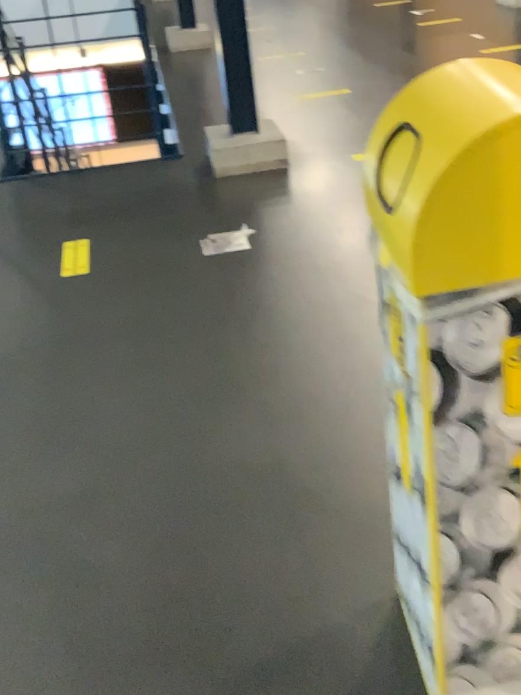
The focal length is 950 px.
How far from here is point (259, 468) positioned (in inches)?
96.3

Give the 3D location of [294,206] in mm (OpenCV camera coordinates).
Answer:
(152, -628, 4207)

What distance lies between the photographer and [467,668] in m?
1.61

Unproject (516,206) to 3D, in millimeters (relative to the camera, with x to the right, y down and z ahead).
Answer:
(305, -167, 1108)

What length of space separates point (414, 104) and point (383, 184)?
0.53 feet

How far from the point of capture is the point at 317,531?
2189 mm

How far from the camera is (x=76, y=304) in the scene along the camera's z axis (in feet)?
11.5

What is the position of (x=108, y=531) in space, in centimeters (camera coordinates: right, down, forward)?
(-36, 43, 229)

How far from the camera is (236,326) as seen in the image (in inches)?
126

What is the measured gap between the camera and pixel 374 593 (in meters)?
1.98

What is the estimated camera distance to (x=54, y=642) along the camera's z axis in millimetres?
1978

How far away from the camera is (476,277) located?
1.26 metres

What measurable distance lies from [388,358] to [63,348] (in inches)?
70.7

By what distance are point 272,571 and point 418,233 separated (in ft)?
3.20

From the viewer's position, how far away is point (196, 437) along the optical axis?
262cm
